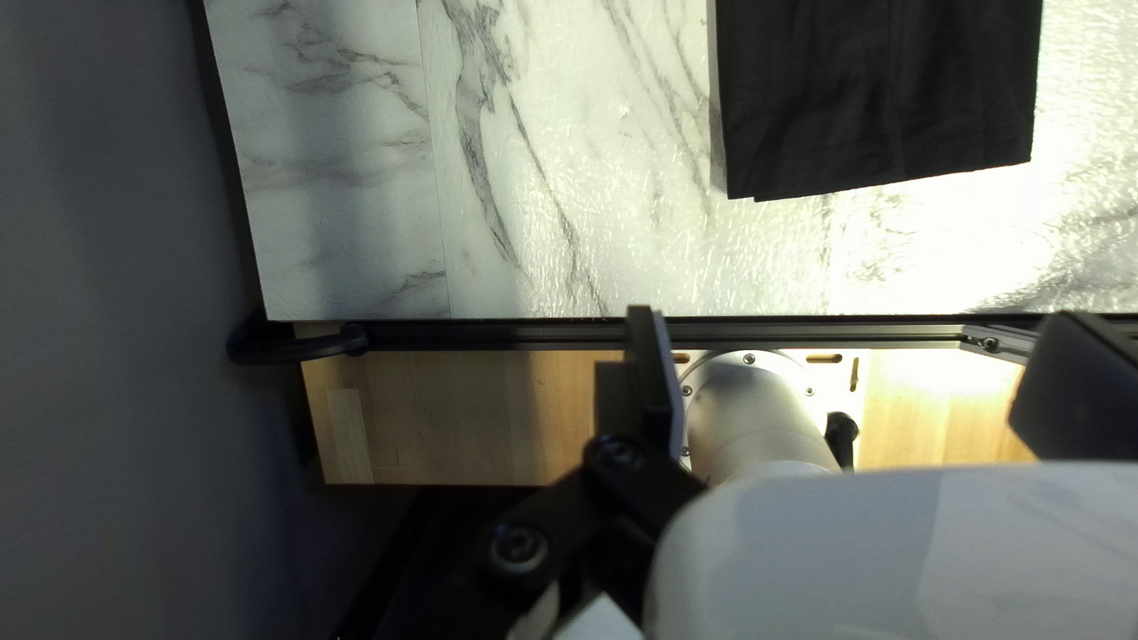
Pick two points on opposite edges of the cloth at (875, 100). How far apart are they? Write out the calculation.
Physical span ≈ 20.2 cm
Edges: (720, 100), (1034, 100)
Span in pixels = 1034 - 720 = 314 px
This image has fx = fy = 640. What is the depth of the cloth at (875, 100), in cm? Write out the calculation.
Depth = focal length * physical span / span in pixels = 640 * 20.2 / 314 = 41.2 cm
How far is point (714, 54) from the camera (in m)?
0.438
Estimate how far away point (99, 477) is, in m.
0.404
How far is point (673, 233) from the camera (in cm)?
48.4
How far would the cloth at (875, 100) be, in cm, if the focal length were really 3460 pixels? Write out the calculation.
Depth = focal length * physical span / span in pixels = 3460 * 20.2 / 314 = 222.6 cm
